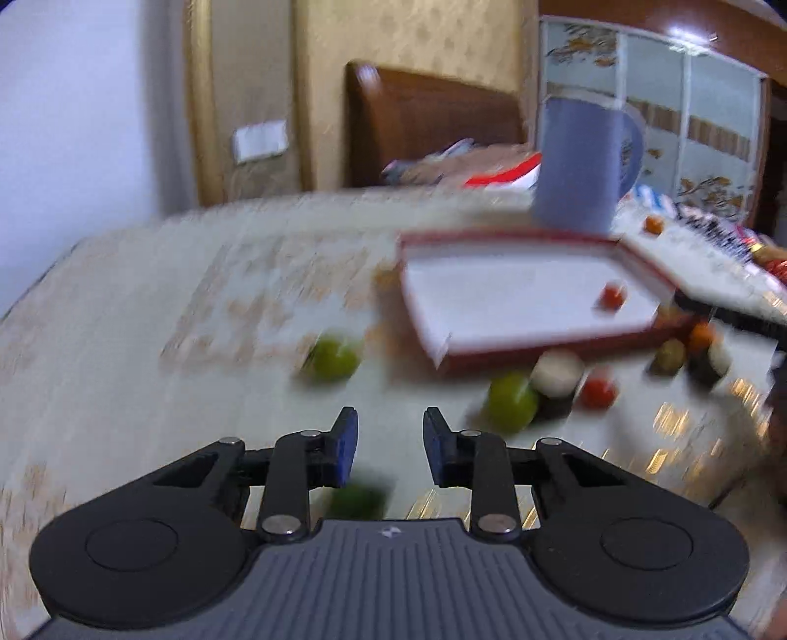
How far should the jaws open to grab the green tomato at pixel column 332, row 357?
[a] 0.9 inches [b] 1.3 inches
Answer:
[b]
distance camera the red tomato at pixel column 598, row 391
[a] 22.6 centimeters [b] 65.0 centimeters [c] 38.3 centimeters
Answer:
[a]
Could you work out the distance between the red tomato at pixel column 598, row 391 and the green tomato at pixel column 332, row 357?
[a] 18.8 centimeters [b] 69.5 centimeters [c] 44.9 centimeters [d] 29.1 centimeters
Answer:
[a]
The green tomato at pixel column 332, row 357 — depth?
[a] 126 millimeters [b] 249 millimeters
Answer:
[b]
